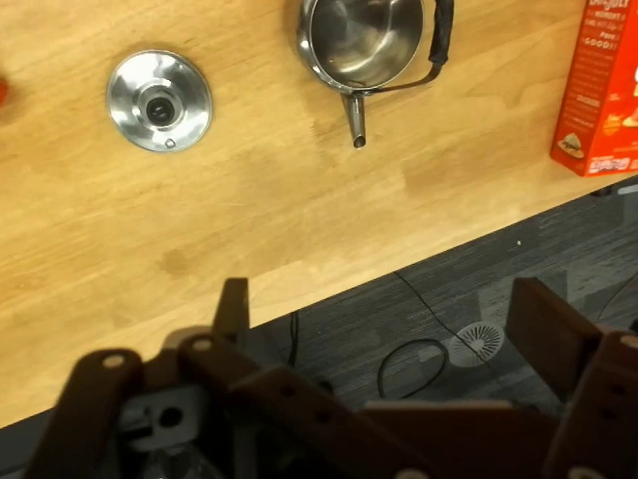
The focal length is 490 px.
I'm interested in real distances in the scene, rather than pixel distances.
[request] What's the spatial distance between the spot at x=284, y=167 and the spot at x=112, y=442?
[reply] 451 millimeters
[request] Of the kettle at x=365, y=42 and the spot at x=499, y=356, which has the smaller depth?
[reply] the kettle at x=365, y=42
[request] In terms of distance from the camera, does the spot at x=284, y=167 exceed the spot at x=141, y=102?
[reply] yes
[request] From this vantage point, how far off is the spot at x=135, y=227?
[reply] 517 millimeters
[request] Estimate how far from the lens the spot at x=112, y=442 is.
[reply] 83 millimeters
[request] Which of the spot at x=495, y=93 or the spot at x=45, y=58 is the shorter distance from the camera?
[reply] the spot at x=45, y=58
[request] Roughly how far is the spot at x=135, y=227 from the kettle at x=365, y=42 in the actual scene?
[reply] 302 millimeters
